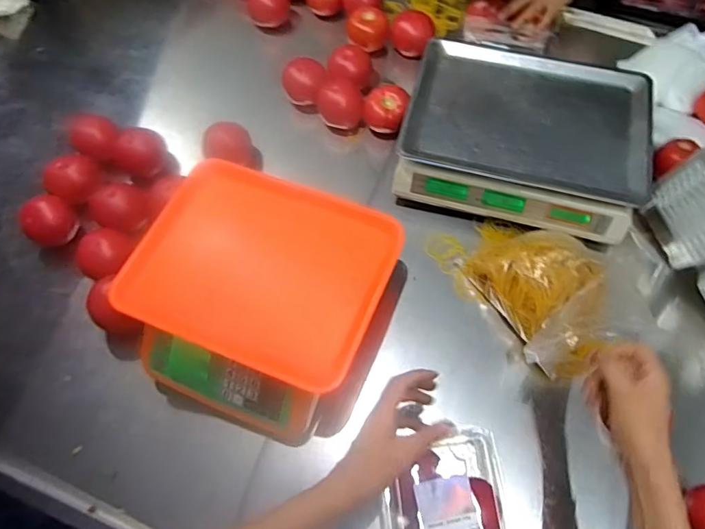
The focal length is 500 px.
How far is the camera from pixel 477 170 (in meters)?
0.701

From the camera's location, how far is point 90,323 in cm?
68.6

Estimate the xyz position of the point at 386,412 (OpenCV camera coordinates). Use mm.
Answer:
(33, 142, 480)

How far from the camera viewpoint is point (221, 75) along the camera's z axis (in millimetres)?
1095

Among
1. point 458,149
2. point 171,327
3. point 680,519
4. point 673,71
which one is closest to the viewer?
point 680,519

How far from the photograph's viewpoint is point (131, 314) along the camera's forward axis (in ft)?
1.954

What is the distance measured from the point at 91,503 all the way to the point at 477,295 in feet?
1.840

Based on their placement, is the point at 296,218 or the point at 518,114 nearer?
the point at 296,218

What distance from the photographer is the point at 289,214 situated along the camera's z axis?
2.080ft

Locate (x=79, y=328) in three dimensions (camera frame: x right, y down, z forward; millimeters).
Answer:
(-367, 86, 692)

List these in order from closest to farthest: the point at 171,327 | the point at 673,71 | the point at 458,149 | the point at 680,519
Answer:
1. the point at 680,519
2. the point at 171,327
3. the point at 458,149
4. the point at 673,71

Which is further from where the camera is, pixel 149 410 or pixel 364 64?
pixel 364 64

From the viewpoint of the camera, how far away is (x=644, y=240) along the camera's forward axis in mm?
758

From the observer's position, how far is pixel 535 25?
2.829ft

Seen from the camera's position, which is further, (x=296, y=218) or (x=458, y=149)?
(x=458, y=149)

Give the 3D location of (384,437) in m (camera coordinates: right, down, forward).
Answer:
(0.030, 0.162, 0.468)

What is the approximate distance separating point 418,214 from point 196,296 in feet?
1.231

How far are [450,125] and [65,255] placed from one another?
0.613m

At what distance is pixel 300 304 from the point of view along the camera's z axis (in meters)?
0.615

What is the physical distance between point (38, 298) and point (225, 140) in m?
0.356

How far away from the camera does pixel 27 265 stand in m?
0.770

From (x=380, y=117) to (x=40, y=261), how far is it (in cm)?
56.7

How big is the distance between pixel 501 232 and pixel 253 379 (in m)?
0.422
